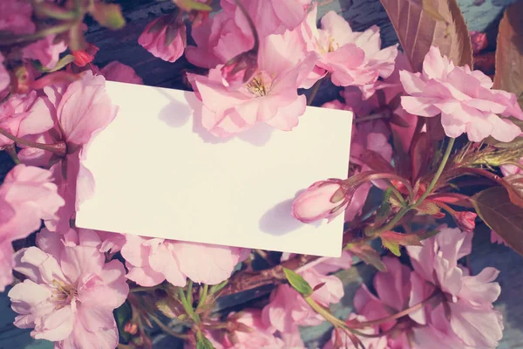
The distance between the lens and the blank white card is 0.24 m.
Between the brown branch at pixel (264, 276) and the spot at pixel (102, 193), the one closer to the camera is the spot at pixel (102, 193).
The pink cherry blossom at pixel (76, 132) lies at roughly 0.22 m from the camera.
